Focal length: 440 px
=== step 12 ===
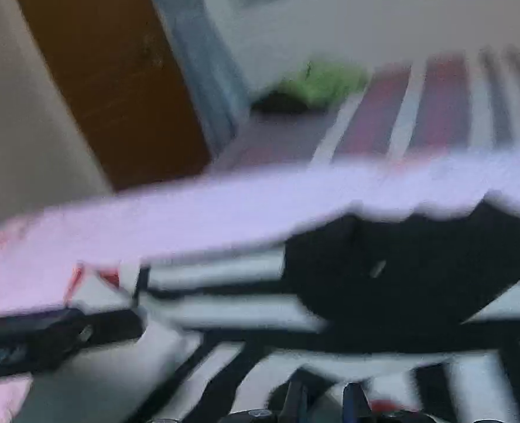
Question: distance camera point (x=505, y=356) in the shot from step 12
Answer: ~0.15 metres.

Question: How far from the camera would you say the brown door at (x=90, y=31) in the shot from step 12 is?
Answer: ~1.98 metres.

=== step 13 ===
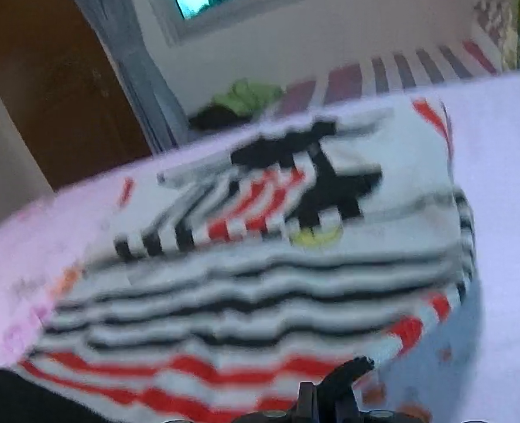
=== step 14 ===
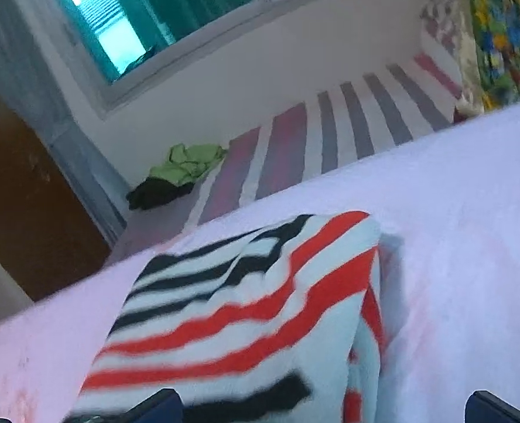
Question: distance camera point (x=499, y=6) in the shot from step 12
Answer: ~1.31 metres.

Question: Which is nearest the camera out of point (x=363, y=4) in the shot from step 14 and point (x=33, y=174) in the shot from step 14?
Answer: Point (x=363, y=4) in the shot from step 14.

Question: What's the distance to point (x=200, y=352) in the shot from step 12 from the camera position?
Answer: ~0.23 metres.

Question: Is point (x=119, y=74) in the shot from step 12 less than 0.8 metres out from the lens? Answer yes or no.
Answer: No.

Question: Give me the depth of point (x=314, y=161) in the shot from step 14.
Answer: ~1.24 metres.

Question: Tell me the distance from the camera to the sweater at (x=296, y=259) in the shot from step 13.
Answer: ~0.36 metres.

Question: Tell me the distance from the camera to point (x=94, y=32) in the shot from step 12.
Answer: ~1.98 metres.

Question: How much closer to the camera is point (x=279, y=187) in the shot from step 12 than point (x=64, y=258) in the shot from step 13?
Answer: 0.22 metres.

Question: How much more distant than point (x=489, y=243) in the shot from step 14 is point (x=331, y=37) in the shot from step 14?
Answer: ~1.43 metres.

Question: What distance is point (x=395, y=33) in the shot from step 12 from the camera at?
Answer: ~1.53 metres.

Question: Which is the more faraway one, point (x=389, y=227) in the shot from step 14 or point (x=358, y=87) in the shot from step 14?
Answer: Point (x=358, y=87) in the shot from step 14.

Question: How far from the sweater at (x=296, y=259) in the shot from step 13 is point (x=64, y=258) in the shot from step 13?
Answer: ~0.40 metres.

